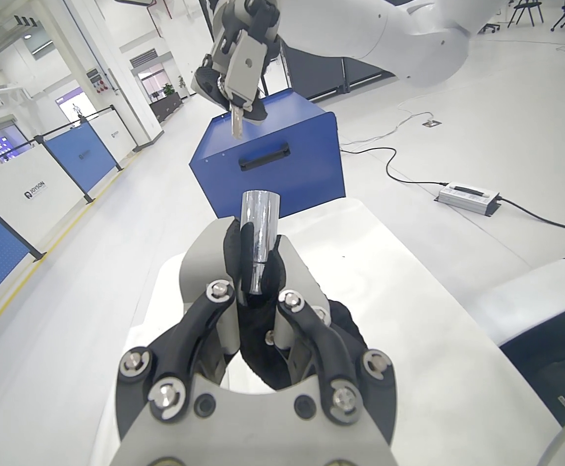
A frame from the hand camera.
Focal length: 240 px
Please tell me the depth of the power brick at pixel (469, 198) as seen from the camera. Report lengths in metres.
1.3m
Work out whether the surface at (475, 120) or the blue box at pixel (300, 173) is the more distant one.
The surface at (475, 120)
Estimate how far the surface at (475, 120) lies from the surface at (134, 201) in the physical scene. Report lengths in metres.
3.8m
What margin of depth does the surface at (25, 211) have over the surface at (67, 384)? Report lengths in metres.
1.4m
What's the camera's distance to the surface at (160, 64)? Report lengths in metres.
6.0m
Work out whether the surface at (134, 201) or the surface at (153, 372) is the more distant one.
The surface at (134, 201)
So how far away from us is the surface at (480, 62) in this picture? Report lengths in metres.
3.3m
